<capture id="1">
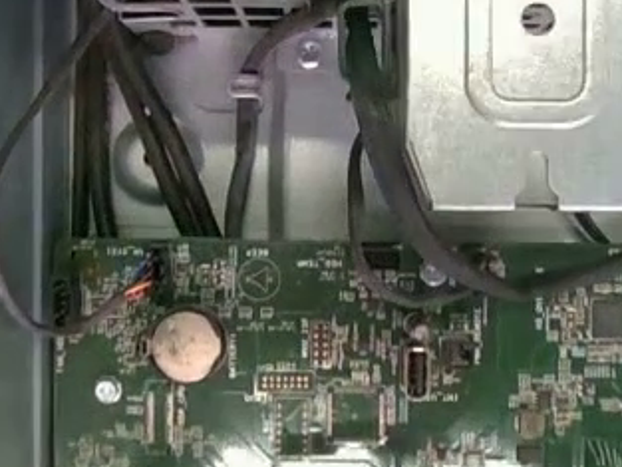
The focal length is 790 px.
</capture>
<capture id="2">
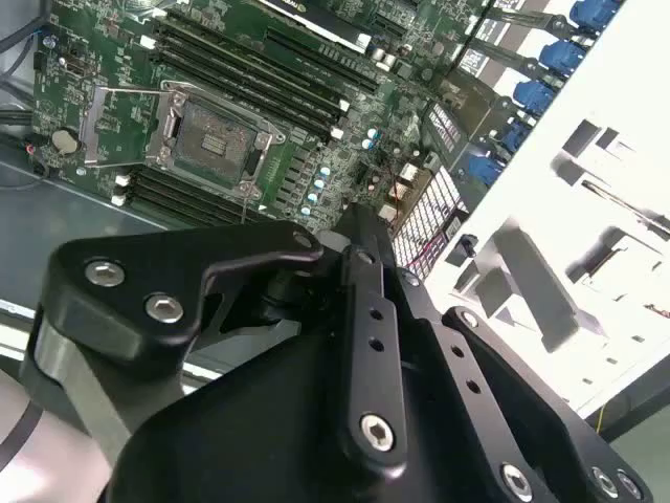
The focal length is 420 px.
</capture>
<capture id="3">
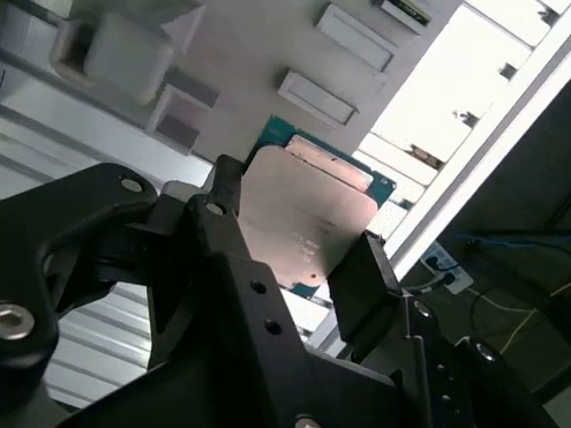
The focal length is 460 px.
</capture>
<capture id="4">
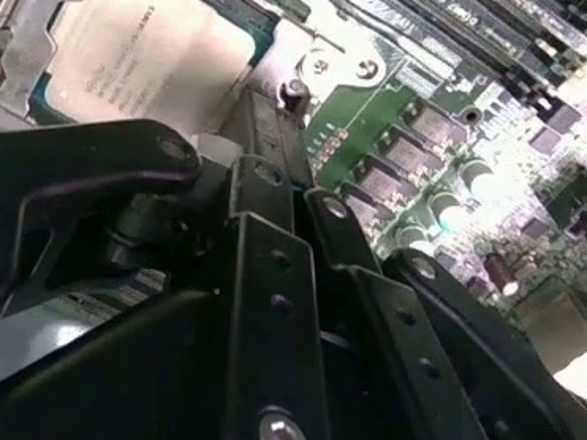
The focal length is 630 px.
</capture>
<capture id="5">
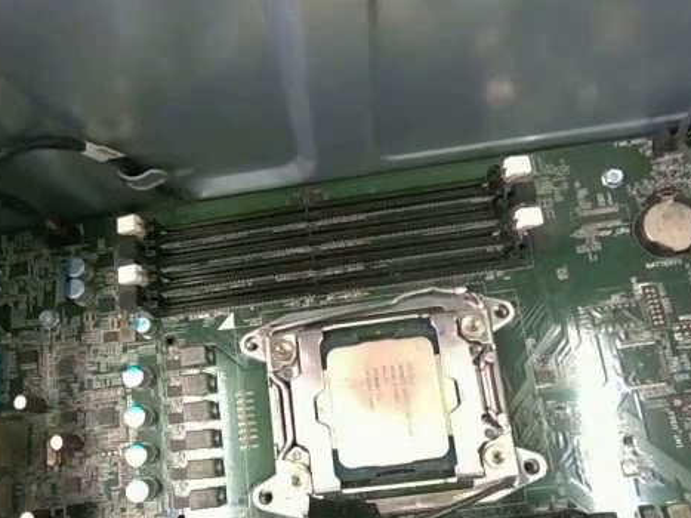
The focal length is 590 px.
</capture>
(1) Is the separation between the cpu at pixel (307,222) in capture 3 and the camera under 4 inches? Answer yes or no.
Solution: No
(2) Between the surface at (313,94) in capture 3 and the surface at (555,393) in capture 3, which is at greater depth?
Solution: The surface at (555,393) in capture 3
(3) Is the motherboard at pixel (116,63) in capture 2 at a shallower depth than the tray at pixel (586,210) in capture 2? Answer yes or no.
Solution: Yes
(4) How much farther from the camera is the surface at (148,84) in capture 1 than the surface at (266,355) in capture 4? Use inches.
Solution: 6.4 inches
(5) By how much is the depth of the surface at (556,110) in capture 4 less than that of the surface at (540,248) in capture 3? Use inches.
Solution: 46.2 inches
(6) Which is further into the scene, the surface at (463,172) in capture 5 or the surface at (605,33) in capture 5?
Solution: The surface at (463,172) in capture 5
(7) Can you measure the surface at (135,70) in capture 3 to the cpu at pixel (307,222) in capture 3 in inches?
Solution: 3.8 inches
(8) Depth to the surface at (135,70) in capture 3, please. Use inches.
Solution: 7.2 inches
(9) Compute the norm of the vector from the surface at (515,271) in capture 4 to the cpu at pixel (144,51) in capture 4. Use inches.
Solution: 5.1 inches
